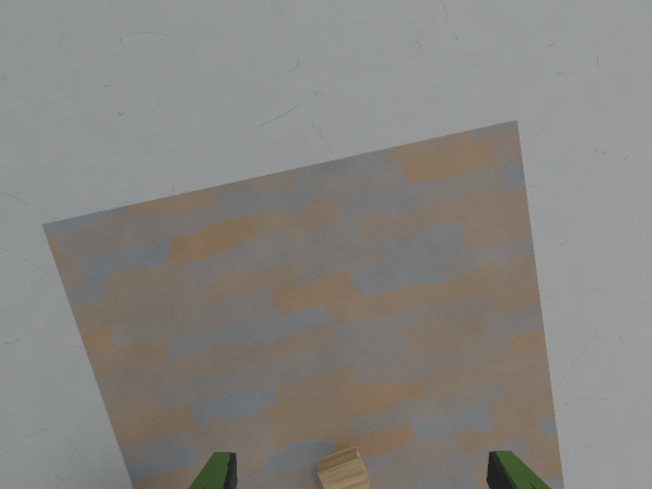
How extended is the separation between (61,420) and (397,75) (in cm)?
36.6

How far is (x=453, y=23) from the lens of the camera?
1.319 feet

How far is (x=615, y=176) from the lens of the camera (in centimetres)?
43.3

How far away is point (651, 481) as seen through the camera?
1.642 feet

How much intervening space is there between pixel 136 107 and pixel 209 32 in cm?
7.2

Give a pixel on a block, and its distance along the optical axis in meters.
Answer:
[343,470], 0.464 meters

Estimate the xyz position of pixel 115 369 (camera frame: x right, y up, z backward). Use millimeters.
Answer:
(-162, -96, -454)

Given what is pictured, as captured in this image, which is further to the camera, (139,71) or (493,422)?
(493,422)

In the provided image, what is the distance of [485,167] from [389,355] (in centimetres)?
16.1

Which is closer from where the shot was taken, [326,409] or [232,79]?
[232,79]

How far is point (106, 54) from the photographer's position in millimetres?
397

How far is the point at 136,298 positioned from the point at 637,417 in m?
0.41

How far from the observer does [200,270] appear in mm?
437

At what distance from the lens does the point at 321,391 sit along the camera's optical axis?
0.47m

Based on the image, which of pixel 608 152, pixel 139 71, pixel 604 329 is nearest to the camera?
pixel 139 71

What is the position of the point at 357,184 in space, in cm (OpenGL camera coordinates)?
(2.3, 4.4, -42.6)

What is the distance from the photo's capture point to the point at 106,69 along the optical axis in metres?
0.40

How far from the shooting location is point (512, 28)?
404 millimetres
